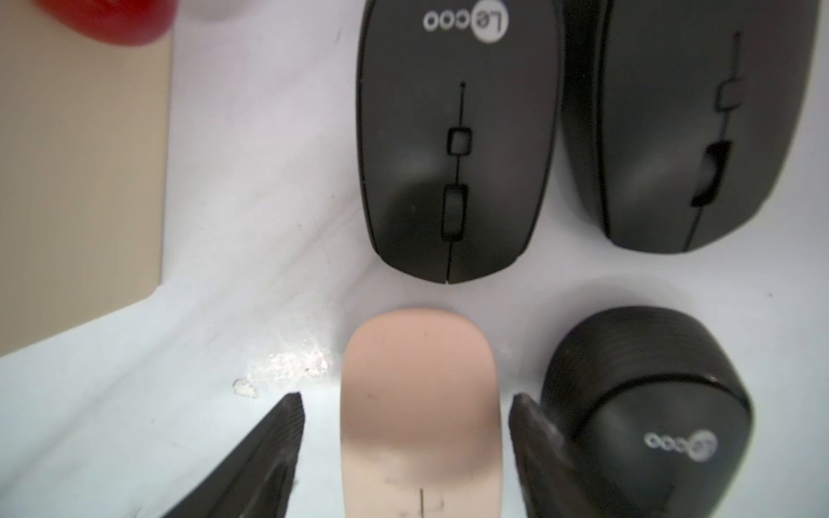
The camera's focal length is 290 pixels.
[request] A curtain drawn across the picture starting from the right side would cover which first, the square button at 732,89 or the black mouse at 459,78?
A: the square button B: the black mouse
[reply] A
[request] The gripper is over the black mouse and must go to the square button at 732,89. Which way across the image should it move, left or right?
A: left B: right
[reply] B
